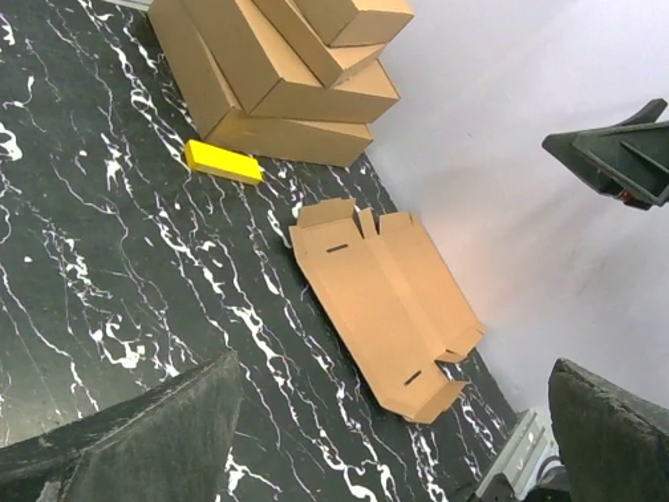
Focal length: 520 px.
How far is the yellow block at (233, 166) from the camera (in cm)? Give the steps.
True span: about 8.9 cm
Endpoints: (185, 152), (261, 175)
Span in the image = sqrt((261 - 185)^2 + (175 - 152)^2) = 79 px
Depth = focal length * true span / span in the image = 520 * 8.9 / 79 = 58.6 cm
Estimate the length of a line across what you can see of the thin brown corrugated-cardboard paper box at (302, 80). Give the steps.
True span: about 26.6 cm
Endpoints: (187, 10), (369, 121)
Span in the image = sqrt((369 - 187)^2 + (121 - 10)^2) = 213 px
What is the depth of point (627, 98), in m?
0.718
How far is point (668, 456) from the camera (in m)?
0.082
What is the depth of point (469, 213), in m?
0.860
